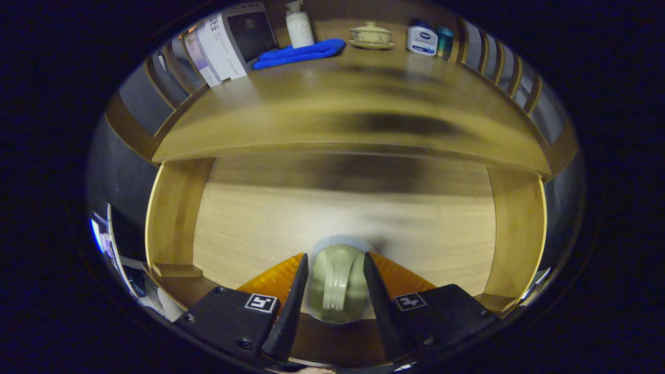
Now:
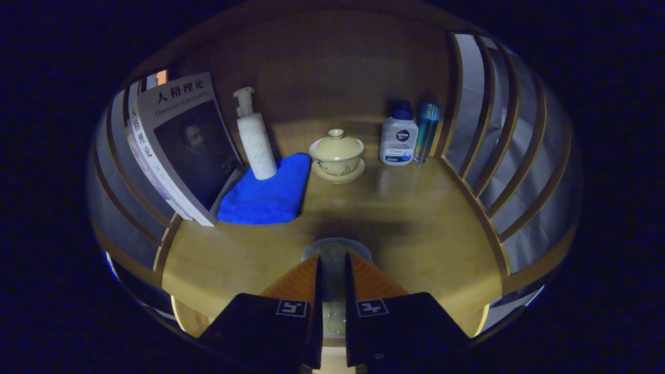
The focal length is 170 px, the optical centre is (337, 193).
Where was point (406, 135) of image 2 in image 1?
[428, 36]
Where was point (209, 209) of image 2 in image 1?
[247, 62]
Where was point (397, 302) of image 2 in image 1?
on the gripper
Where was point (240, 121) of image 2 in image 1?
[288, 16]
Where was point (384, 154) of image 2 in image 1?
[411, 44]
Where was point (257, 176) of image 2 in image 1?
[296, 48]
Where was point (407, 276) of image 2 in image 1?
[443, 95]
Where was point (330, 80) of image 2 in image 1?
out of view
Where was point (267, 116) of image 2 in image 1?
[312, 16]
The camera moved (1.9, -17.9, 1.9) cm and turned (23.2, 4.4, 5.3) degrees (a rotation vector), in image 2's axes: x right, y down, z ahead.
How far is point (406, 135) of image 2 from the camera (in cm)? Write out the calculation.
In image 1: (428, 36)
Lens distortion: too large to triangulate
Depth ≈ 25.1 cm
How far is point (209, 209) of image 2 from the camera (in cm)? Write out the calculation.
In image 1: (247, 62)
Lens distortion: too large to triangulate
Depth ≈ 21.5 cm
